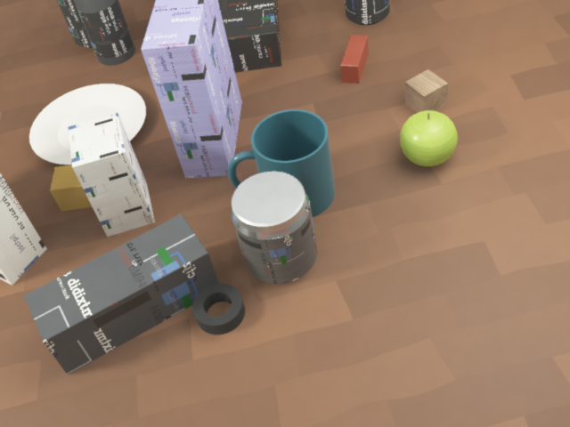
Distance of the cube at pixel <426, 92> relative to the plate at pixel <81, 109>?
[A] 17.0 cm
[B] 51.2 cm
[C] 9.8 cm
[D] 29.5 cm
Answer:
B
Check whether the spot at pixel <314, 105> lies at a greater depth than the box at pixel <194, 83>.
[A] Yes
[B] No
Answer:
A
I want to know how far the plate at pixel <81, 109> is from the camera.
[A] 53.0 cm
[B] 110.9 cm
Answer:
B
the depth at the spot at pixel <232, 26>?
[A] 13.2 cm
[B] 54.1 cm
[C] 109.6 cm
[D] 26.7 cm
Answer:
C
In this image, which is closer: the spot at pixel <565, 8> or the spot at pixel <115, 383>?
[A] the spot at pixel <115, 383>
[B] the spot at pixel <565, 8>
Answer:
A
Let me know the depth of the cube at pixel <426, 92>.
[A] 152.9 cm
[B] 61.8 cm
[C] 97.2 cm
[D] 240.5 cm
Answer:
C
What's the z-distance of the spot at pixel <181, 266> from the camera?
[A] 136.6 cm
[B] 79.6 cm
Answer:
B
Is the spot at pixel <213, 270> farther from the camera than the spot at pixel <310, 100>, or is it the other way around?
[A] the spot at pixel <213, 270>
[B] the spot at pixel <310, 100>
Answer:
B
